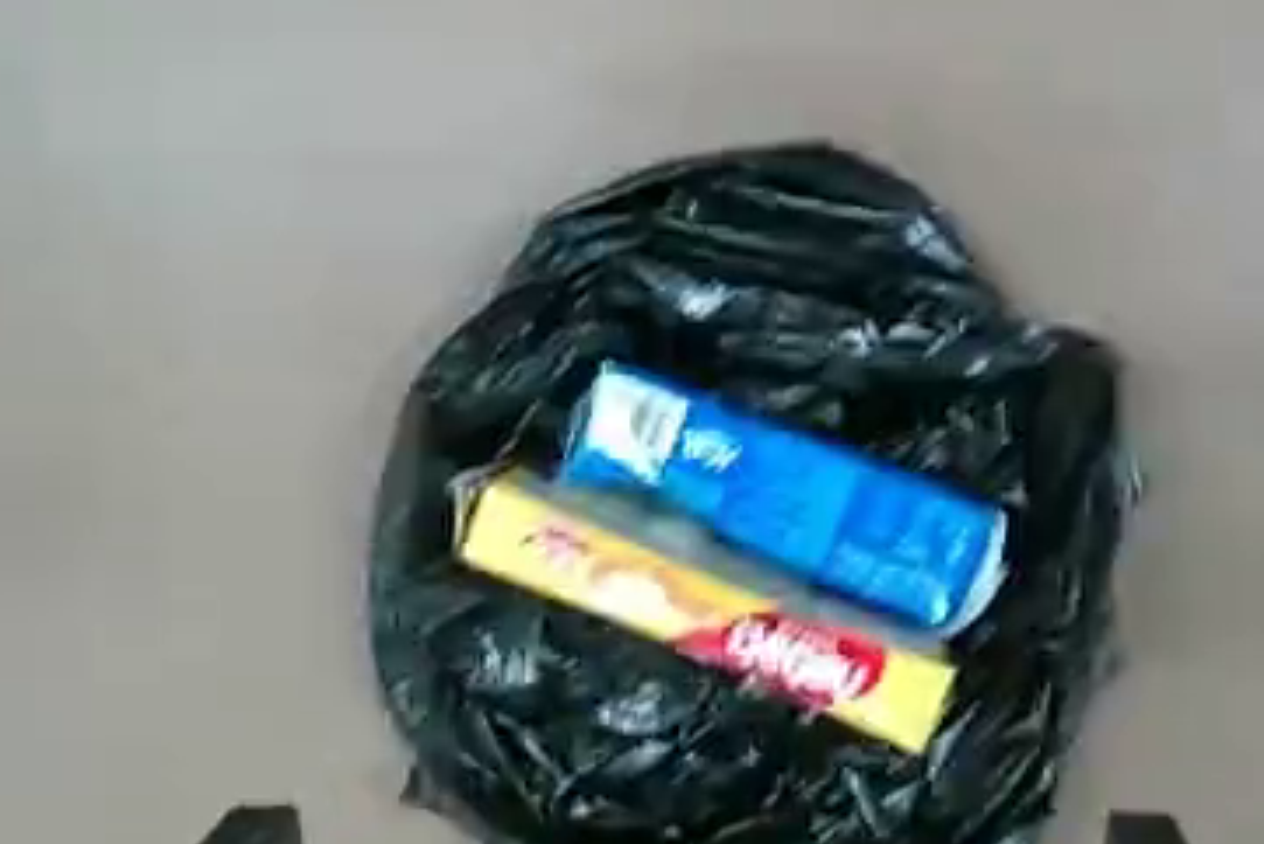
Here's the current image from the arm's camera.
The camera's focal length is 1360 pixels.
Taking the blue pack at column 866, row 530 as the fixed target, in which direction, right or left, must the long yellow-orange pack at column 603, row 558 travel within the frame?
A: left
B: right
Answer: B: right
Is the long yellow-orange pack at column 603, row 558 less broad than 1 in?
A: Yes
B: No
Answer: B: No
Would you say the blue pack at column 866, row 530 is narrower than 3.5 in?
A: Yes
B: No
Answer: A: Yes
